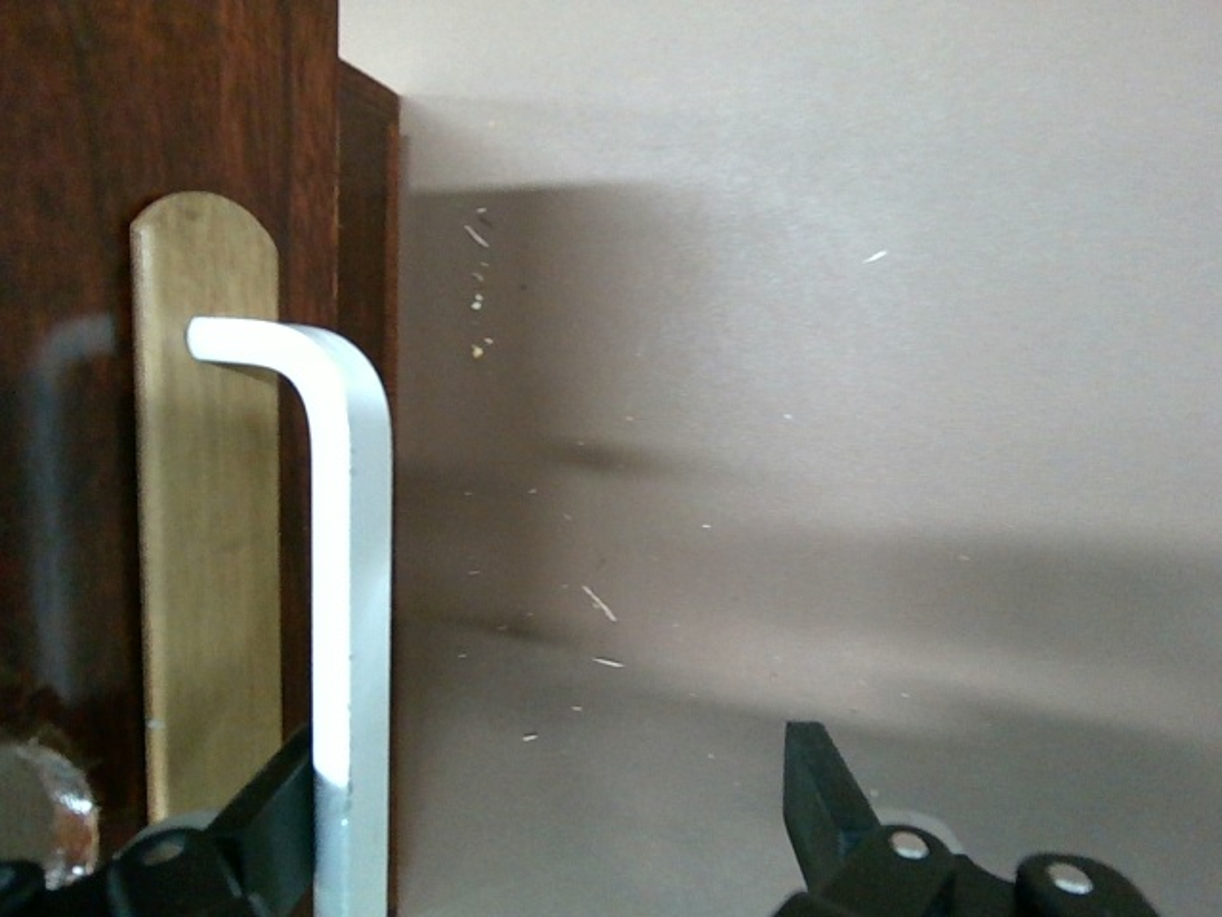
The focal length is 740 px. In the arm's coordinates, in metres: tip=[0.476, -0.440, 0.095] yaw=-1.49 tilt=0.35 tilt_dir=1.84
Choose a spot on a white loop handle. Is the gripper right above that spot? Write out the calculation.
White loop handle: pixel (354, 574)
Where the gripper would land: (686, 601)
Error right in the picture ≈ -0.021 m
Error up in the picture ≈ 0.051 m
Picture right, in the arm's axes = (cos(yaw), sin(yaw)) = (cos(-1.49), sin(-1.49)) = (0.081, -0.997)
Picture up, in the arm's axes = (-sin(yaw), cos(yaw)) = (0.997, 0.081)
Move = error right · picture right + error up · picture up = -0.021 · (0.081, -0.997) + 0.051 · (0.997, 0.081) = (0.049, 0.025) m
Goal = tip + move = (0.476, -0.440) + (0.049, 0.025) = (0.525, -0.415) m
Distance to move = √(0.049² + 0.025²) = 0.055 m
Lined up (within 0.02 m)? 0.055 ≥ 0.02, so no
